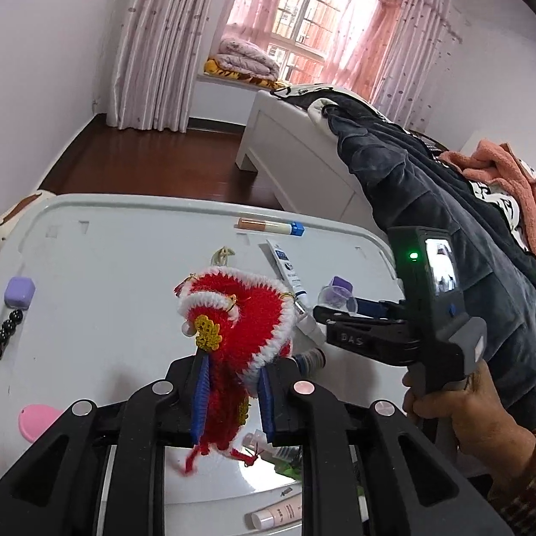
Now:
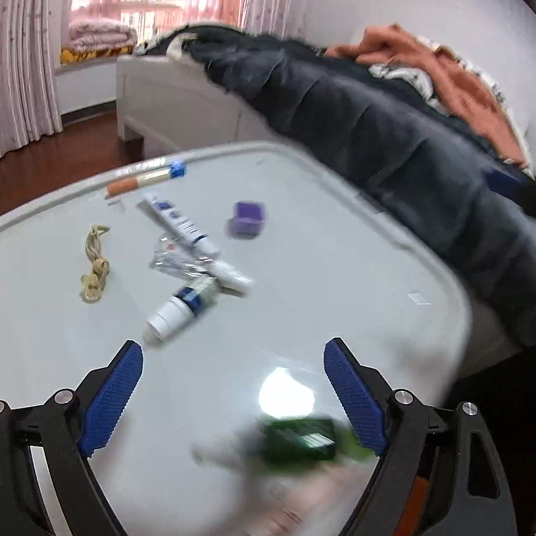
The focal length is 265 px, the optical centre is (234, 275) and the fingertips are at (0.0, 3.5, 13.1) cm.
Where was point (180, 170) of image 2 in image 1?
[299, 230]
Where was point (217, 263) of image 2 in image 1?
[308, 318]
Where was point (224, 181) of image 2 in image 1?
[329, 254]
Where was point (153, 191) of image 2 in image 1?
[276, 239]
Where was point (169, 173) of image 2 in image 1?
[290, 228]
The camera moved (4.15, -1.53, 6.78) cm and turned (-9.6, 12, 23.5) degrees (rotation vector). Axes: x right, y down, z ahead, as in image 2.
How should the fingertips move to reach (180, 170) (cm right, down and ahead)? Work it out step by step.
Match in image 1: (299, 230)
Lens distortion: too large to triangulate
Depth ≈ 32.3 cm
Right of the camera ≈ -7.1 cm
Down from the camera ≈ -13.7 cm
From the fingertips = (right, down, depth) − fingertips = (-7.1, -13.7, 32.3) − (0.0, 3.5, 13.1) = (-7.1, -17.2, 19.2) cm
Between the fingers? no
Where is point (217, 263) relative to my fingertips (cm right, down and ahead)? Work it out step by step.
Match in image 1: (308, 318)
Lens distortion: too large to triangulate
Depth ≈ 23.4 cm
Right of the camera = (x − centre x) × depth / focal length = (217 − 234) × 23.4 / 265 = -1.5 cm
Down from the camera = (y − centre y) × depth / focal length = (263 − 275) × 23.4 / 265 = -1.1 cm
From the fingertips = (right, down, depth) − fingertips = (-1.5, -1.1, 23.4) − (0.0, 3.5, 13.1) = (-1.5, -4.6, 10.3) cm
Between the fingers? no
